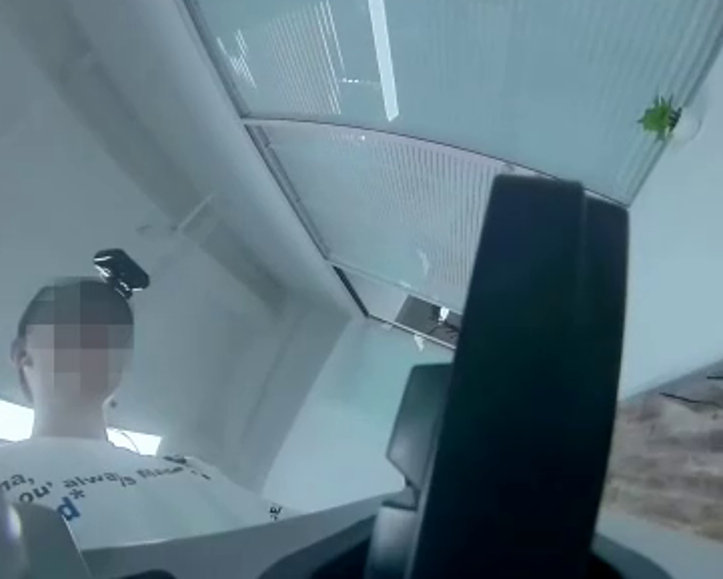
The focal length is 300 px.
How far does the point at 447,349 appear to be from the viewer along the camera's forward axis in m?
2.44

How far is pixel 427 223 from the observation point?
49.30 inches

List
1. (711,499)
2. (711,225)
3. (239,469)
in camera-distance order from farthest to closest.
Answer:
(239,469) > (711,499) > (711,225)

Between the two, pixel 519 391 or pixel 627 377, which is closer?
pixel 519 391

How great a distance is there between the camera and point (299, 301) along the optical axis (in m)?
3.20

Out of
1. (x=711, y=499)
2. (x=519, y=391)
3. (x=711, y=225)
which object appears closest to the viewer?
(x=519, y=391)

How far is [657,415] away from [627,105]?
143.3cm

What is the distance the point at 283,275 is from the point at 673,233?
2.74 metres

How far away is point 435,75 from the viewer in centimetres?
73.5

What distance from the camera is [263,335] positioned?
3078 millimetres

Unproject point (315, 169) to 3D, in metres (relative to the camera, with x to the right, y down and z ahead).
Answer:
(-0.212, -0.517, 1.363)

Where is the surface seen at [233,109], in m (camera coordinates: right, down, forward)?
(-0.551, -0.731, 1.227)

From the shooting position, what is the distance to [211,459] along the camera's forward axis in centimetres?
264.6

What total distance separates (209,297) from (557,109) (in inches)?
101.19

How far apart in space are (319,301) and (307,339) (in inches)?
14.54

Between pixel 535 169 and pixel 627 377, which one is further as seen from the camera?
pixel 535 169

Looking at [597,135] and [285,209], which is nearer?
[597,135]

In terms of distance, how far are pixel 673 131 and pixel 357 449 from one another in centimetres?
256.5

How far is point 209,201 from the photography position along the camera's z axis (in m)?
2.20

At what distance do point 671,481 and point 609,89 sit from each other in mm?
1429

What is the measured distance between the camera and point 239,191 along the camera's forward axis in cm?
183.3

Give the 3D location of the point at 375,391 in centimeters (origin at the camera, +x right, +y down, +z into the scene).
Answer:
(9.0, 83.8, 245.2)

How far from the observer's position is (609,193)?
65.8 centimetres
